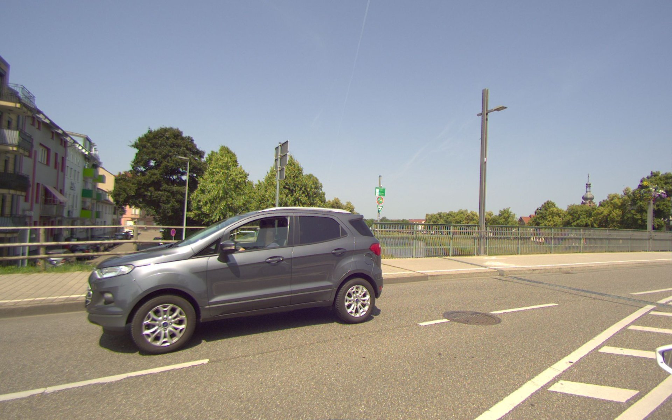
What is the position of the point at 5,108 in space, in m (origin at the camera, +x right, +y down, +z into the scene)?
(-22.37, -6.71, 23.13)

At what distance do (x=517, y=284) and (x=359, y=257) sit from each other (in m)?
5.32

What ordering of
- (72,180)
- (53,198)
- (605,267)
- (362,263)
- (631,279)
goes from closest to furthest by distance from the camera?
(362,263) < (631,279) < (605,267) < (53,198) < (72,180)

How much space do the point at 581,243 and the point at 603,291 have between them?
12817 millimetres

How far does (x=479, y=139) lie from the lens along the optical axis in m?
15.0

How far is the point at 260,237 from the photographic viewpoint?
14.7ft

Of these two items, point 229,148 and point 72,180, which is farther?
point 229,148

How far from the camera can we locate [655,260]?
1538 centimetres

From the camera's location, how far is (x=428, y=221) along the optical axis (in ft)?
44.7

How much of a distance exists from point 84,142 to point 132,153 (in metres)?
13.4

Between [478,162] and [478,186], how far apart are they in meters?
1.00

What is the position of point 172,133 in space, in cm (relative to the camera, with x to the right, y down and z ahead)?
(-1906, -865, 3947)

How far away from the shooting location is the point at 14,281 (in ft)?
22.7

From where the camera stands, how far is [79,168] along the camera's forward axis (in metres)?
45.8

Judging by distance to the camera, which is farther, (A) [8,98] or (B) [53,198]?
(B) [53,198]

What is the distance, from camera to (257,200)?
38.9 meters

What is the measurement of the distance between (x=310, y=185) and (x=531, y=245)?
20.9 m

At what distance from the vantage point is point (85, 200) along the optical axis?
165 feet

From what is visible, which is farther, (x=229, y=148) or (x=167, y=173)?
(x=229, y=148)

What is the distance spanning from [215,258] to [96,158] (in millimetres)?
59255

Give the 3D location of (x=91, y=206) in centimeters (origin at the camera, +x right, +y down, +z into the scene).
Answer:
(-3968, -92, 5540)

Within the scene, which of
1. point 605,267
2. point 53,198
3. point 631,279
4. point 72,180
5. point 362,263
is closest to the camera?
point 362,263

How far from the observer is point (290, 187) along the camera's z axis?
109 feet
